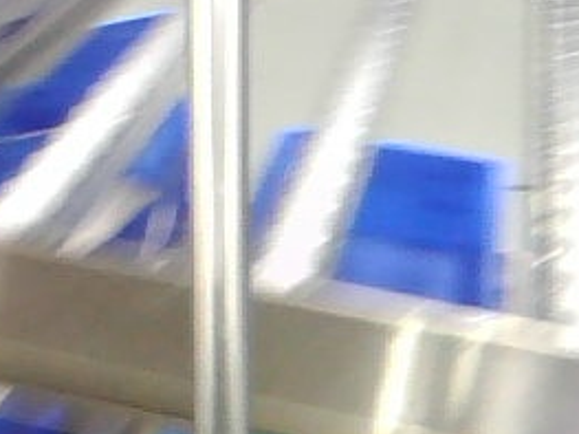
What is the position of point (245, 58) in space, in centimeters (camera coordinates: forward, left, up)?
(9.6, 0.4, 1.4)

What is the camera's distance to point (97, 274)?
48.2cm

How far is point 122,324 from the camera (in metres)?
0.488

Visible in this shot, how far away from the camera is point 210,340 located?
0.097m

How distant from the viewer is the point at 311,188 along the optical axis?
25.57 inches

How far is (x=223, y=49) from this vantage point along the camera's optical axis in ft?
0.308

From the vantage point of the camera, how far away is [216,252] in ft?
0.319

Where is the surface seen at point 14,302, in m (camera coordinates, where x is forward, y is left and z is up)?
(0.497, 0.128, -0.040)

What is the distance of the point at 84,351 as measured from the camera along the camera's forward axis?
0.498m

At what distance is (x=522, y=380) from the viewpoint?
0.472 meters

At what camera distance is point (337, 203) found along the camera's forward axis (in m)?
0.619

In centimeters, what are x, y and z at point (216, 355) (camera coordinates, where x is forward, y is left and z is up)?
(9.6, 0.6, -1.2)
